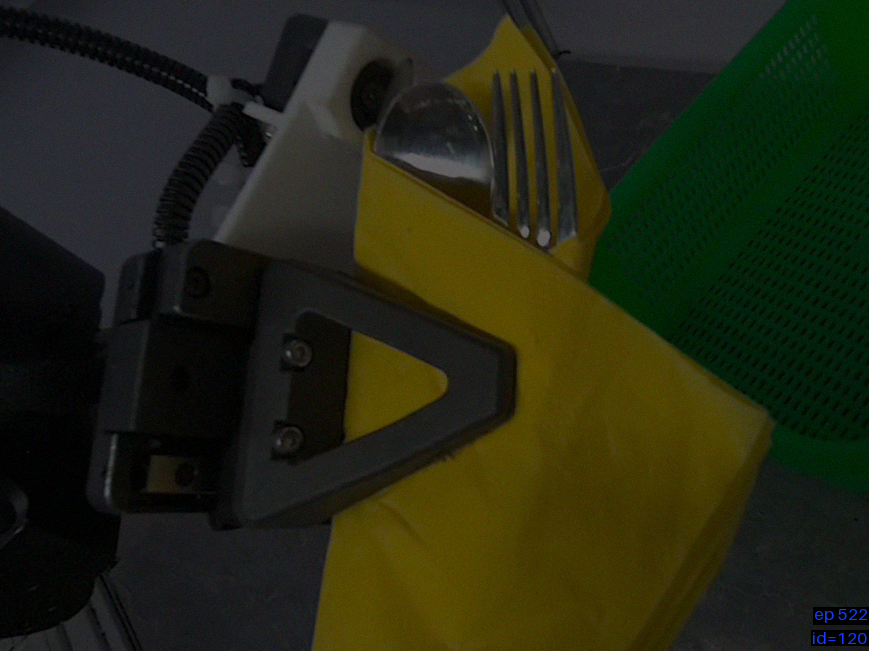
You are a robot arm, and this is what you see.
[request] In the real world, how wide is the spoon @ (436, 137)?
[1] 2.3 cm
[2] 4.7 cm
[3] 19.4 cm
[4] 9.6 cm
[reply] 1
